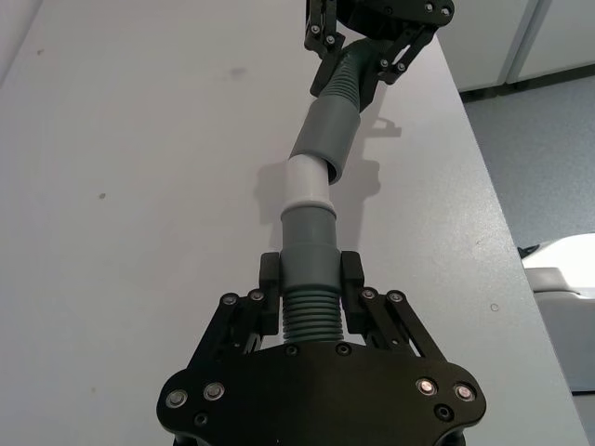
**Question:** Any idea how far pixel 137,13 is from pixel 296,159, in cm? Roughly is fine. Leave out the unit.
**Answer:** 36

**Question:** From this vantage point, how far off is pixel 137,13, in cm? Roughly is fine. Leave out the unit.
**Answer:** 41

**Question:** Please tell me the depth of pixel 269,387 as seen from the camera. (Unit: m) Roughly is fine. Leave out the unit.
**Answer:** 0.11

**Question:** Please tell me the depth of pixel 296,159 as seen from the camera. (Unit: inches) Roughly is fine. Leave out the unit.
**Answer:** 7

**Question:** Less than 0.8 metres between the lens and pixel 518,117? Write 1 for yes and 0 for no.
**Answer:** 0

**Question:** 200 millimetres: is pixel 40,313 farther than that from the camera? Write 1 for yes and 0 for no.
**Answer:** 1

